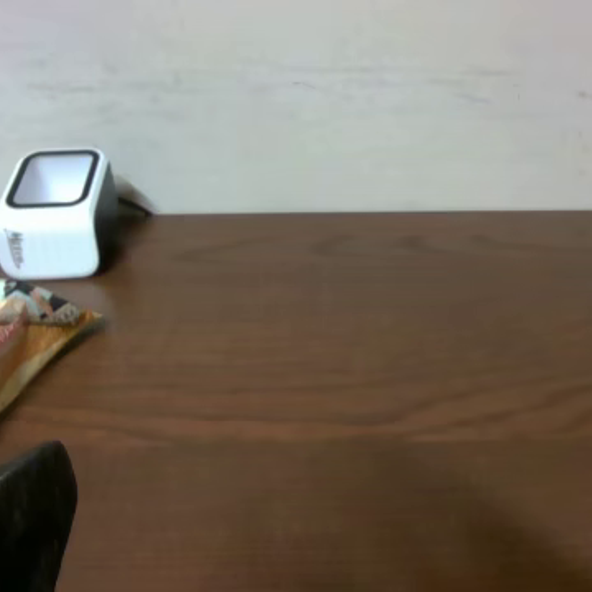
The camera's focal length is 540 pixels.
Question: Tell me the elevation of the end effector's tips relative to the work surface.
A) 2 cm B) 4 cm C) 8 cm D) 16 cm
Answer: D

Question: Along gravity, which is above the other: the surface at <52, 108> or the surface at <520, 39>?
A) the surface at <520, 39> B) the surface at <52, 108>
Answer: A

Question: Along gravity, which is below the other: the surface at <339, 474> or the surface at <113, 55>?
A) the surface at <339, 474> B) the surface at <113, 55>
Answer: A

